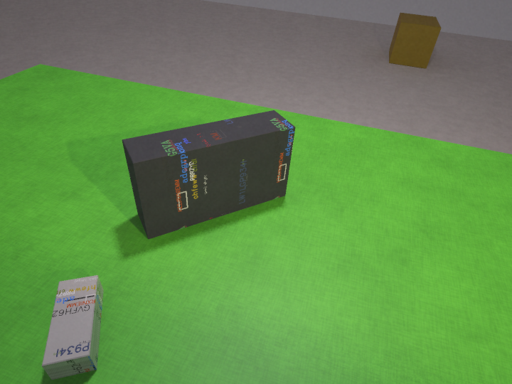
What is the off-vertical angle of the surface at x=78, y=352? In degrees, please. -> 90
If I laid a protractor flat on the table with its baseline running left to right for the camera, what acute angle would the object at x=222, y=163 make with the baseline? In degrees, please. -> 29
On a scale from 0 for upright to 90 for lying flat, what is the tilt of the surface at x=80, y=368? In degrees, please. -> 0
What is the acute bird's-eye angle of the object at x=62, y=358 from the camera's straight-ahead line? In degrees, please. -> 18
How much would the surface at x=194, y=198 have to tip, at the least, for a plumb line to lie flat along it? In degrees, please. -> 0
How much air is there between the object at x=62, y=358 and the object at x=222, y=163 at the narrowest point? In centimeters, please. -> 8.2
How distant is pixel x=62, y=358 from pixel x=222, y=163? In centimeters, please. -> 25.1
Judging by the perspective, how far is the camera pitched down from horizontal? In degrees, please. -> 39
